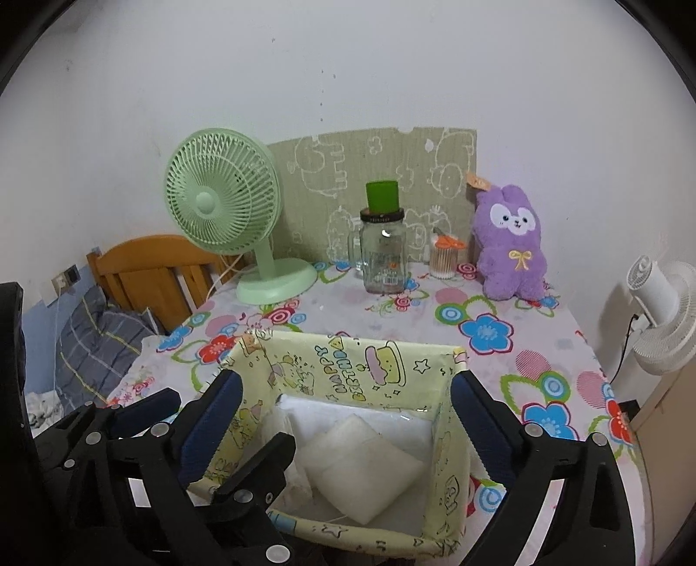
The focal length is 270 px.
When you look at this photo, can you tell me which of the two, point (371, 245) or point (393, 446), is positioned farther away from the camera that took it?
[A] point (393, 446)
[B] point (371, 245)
B
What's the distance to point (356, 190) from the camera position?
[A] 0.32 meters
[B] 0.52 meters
B
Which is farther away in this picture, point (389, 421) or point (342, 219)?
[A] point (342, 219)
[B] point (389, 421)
A
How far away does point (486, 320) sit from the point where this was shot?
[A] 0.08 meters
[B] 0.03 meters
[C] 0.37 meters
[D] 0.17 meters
C
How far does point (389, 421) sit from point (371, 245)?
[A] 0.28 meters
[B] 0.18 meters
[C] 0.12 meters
A
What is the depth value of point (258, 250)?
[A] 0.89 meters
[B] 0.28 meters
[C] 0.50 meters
C
